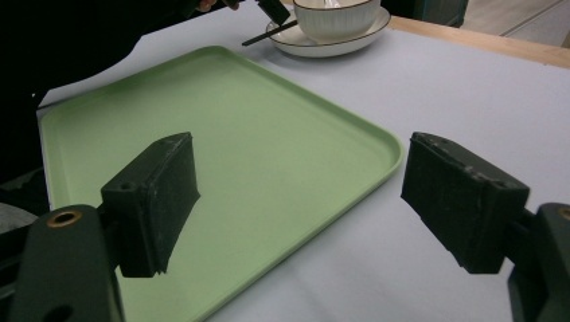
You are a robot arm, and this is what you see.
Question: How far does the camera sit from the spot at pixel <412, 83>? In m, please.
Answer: 0.331 m

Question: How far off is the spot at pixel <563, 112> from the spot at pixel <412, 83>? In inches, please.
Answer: 5.3 in

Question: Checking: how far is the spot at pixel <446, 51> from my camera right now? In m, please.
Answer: 0.374 m

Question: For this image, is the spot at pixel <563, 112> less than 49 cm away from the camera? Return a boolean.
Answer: true

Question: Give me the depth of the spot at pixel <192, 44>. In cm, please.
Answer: 52.0 cm

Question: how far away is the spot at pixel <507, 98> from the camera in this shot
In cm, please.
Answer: 28.8 cm

